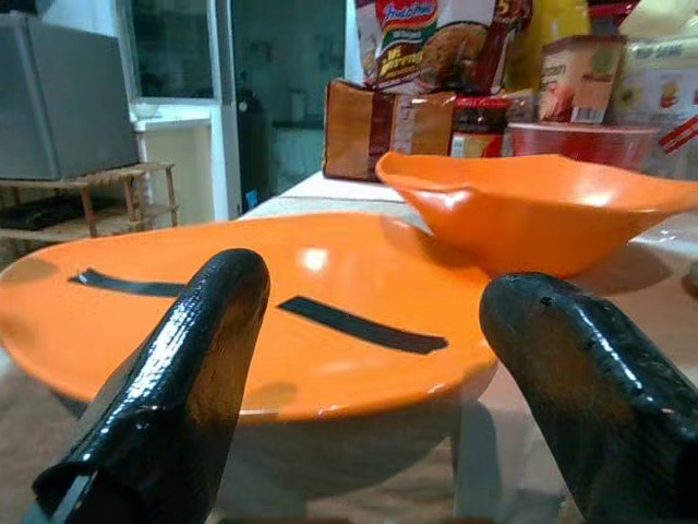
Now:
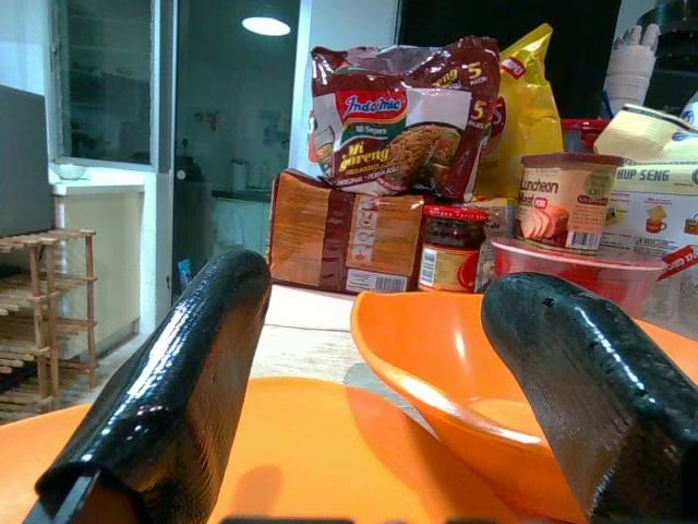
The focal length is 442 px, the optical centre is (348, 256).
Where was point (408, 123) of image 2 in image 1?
[439, 25]
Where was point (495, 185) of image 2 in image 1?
[523, 77]
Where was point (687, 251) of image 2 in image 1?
[694, 121]
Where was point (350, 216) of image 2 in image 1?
[391, 115]
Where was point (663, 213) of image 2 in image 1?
[675, 87]
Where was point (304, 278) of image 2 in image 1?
[355, 172]
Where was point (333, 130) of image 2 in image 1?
[374, 38]
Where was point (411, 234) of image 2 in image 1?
[444, 126]
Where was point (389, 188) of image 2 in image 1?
[425, 87]
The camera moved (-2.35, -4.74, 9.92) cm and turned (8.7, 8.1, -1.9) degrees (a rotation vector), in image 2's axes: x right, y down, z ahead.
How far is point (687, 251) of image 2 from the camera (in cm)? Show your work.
In image 1: (694, 121)
Lens distortion: small
Without the rotation = (694, 121) rotated by (-8.7, -8.1, 1.9) degrees = (597, 209)
Shift in x = 597 - 687 = -90 px
Pixels from centre = 597 - 348 = 249 px
Depth = (focal length · move right - pixels from centre · move ahead) / shift = (442 · (-2.35) - 249 · 9.92) / (-90) = (-1038.7 - 2470.08) / (-90) = -3508.78 / (-90) = 39.0 cm
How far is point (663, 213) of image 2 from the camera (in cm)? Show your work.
In image 1: (675, 87)
Lens distortion: small
Without the rotation = (675, 87) rotated by (-8.7, -8.1, 1.9) degrees = (580, 180)
Shift in x = 580 - 663 = -83 px
Pixels from centre = 580 - 348 = 232 px
Depth = (focal length · move right - pixels from centre · move ahead) / shift = (442 · (-2.35) - 232 · 9.92) / (-83) = (-1038.7 - 2301.44) / (-83) = -3340.14 / (-83) = 40.2 cm
